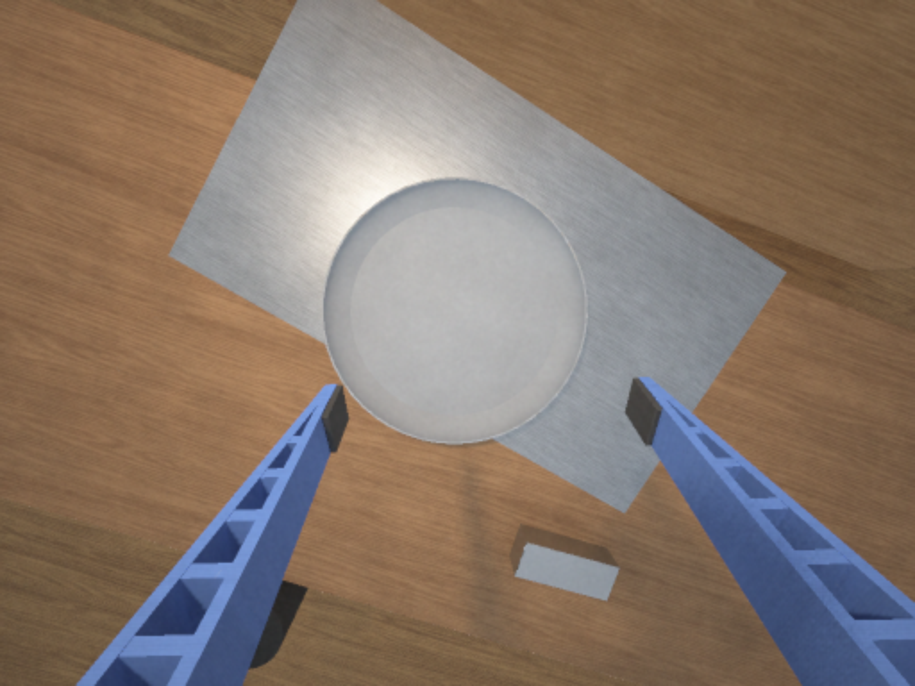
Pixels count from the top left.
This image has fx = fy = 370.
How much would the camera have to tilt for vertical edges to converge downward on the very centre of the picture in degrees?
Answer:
Approx. 7°.
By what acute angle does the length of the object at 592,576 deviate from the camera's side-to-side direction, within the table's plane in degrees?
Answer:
Approx. 17°.
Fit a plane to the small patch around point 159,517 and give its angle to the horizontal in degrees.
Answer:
Approx. 0°.
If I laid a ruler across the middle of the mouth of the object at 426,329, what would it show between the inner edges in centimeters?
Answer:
Approx. 25.4 cm.
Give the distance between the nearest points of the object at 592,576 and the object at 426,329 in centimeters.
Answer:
Approx. 12.0 cm.
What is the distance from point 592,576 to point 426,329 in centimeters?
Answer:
Approx. 31.6 cm.
